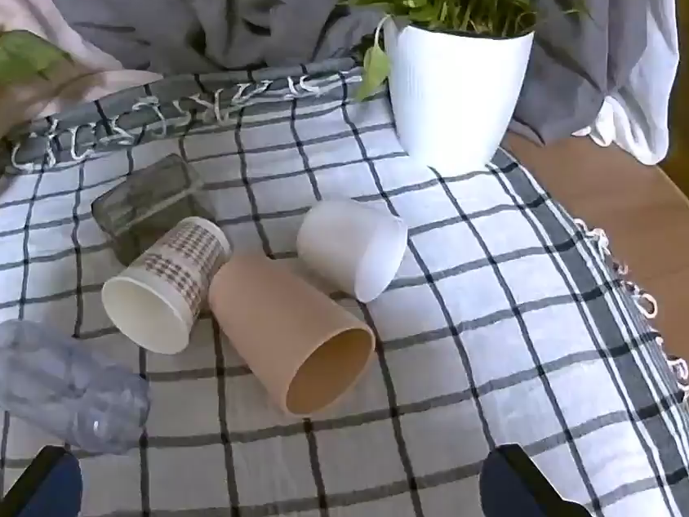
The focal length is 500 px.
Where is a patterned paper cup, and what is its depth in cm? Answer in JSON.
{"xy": [152, 300], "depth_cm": 33.5}
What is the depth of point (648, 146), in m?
0.461
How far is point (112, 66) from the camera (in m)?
0.562
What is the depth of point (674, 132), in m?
0.422
